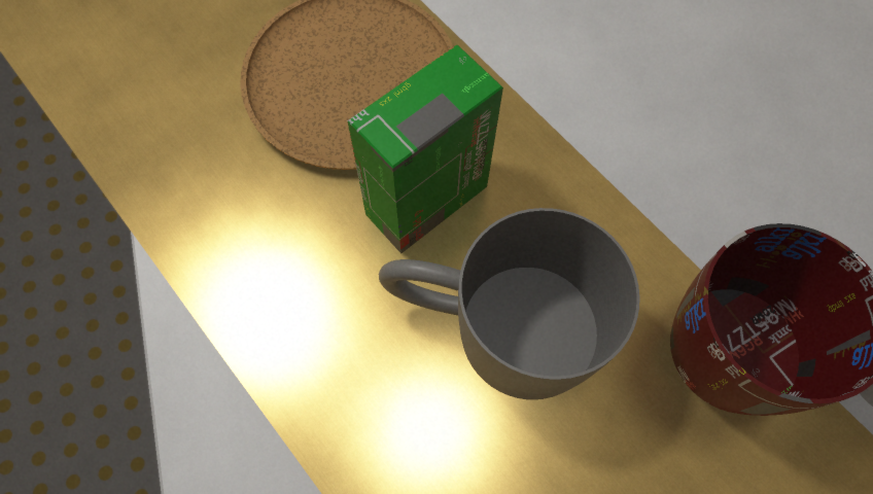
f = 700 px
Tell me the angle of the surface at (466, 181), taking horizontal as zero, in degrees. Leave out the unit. 90
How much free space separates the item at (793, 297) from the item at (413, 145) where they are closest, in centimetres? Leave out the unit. 12
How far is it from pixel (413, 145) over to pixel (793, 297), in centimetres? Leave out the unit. 22
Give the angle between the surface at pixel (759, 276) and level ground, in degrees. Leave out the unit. 81
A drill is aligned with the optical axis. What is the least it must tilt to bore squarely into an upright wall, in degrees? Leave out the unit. 67
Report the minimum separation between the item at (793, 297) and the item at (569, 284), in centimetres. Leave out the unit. 3
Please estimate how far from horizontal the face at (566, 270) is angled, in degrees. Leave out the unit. 85
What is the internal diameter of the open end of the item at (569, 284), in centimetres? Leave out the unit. 8
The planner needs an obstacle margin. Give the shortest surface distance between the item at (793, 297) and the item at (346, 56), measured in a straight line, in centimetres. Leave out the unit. 17
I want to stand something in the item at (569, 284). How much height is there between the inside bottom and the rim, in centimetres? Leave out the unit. 7
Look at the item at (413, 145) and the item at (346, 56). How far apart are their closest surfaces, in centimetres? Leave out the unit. 1
